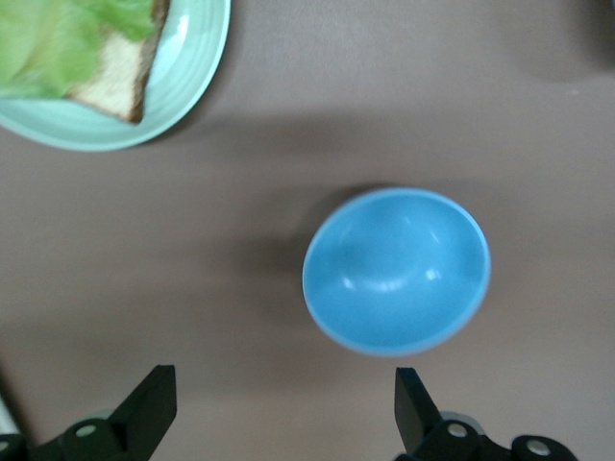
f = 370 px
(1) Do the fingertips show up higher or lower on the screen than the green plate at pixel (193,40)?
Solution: lower
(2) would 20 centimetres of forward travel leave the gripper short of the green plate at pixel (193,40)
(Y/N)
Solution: N
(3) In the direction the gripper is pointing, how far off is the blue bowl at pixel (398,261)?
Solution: about 14.4 centimetres
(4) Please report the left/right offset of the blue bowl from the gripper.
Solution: right by 8.2 centimetres
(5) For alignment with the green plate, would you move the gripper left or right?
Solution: left
